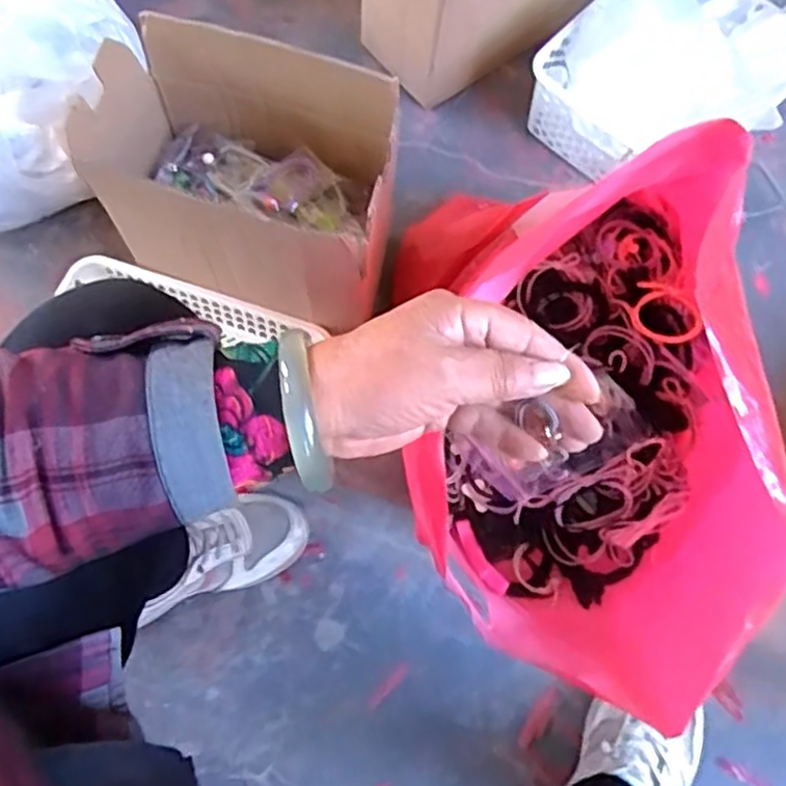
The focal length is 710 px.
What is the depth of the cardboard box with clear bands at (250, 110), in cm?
57.7
